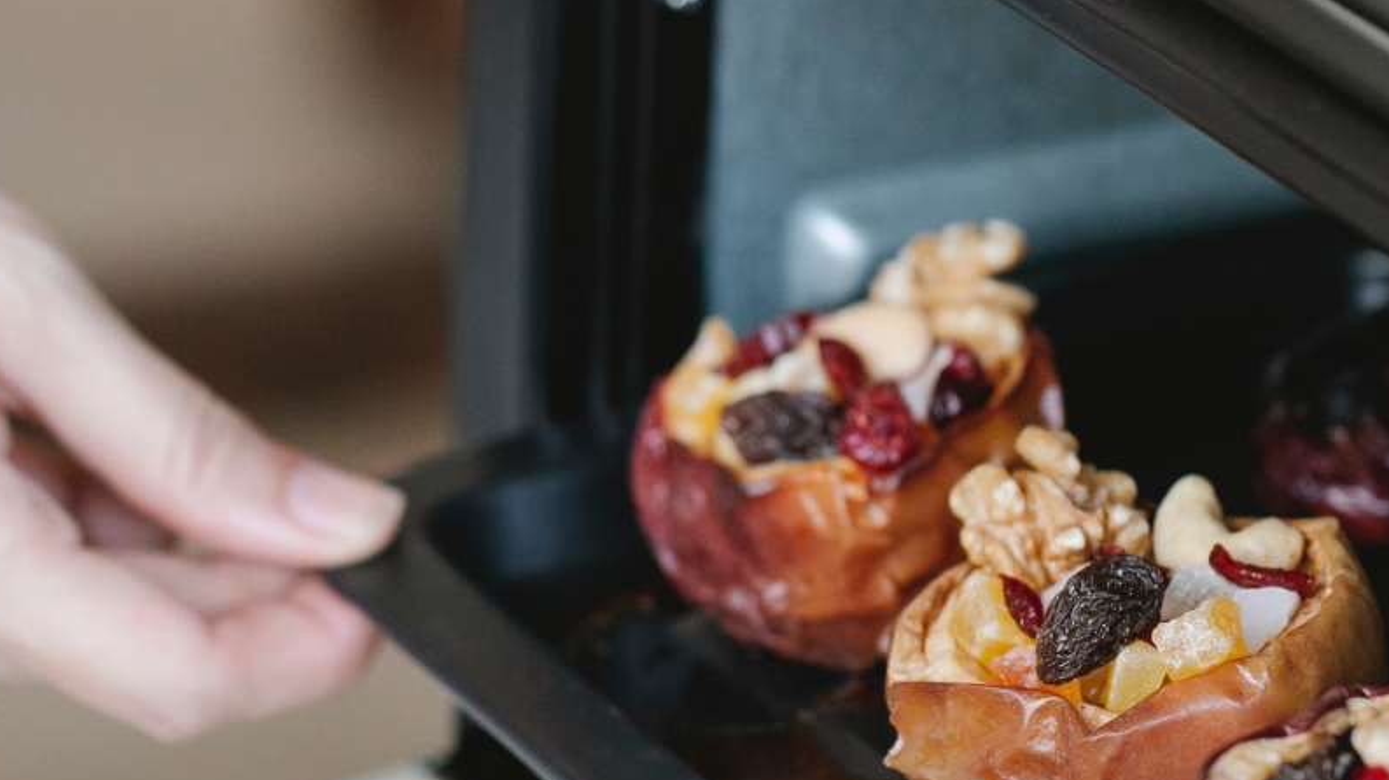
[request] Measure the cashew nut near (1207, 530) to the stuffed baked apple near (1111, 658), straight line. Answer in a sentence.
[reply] The segment joining the cashew nut near (1207, 530) and the stuffed baked apple near (1111, 658) has a length of 1.1 inches.
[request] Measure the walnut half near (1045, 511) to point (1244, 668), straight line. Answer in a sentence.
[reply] The segment joining the walnut half near (1045, 511) and point (1244, 668) has a length of 2.1 inches.
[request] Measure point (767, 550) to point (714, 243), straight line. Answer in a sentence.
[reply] The segment joining point (767, 550) and point (714, 243) has a length of 3.6 inches.
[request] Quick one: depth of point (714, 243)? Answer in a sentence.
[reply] From the lens, point (714, 243) is about 23.9 inches away.
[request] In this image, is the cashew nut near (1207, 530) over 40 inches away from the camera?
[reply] nope
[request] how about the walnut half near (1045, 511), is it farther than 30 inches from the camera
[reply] nope
